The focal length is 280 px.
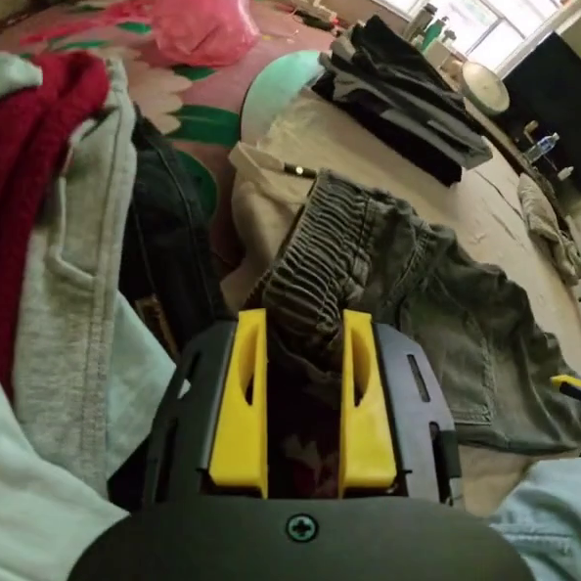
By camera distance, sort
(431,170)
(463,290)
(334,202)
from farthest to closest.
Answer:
(431,170)
(463,290)
(334,202)

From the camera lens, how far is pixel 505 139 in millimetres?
1187

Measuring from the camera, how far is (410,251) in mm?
286

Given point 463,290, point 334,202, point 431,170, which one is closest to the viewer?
point 334,202

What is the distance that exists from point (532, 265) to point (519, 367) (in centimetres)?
48.1

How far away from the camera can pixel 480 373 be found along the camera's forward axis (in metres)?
0.36

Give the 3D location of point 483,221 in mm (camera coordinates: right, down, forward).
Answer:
(500, -191, 607)

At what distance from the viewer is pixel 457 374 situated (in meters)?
0.34

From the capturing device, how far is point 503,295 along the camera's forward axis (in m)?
0.44

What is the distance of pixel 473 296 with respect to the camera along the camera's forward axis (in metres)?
0.41

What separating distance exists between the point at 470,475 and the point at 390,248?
363mm

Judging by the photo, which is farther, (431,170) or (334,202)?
(431,170)

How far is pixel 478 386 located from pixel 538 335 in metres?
0.28

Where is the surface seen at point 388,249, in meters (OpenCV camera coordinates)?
(0.107, -0.046, 0.289)

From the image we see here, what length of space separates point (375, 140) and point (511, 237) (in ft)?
1.73

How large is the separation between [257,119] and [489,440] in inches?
26.59

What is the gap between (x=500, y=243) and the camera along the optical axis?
61.0 cm

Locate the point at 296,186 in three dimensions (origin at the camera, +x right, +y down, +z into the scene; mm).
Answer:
(8, -144, 368)

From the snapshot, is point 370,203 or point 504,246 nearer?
point 370,203

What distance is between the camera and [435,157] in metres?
0.55

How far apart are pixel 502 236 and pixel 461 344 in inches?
19.22

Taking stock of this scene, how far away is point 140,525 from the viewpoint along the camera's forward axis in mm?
40
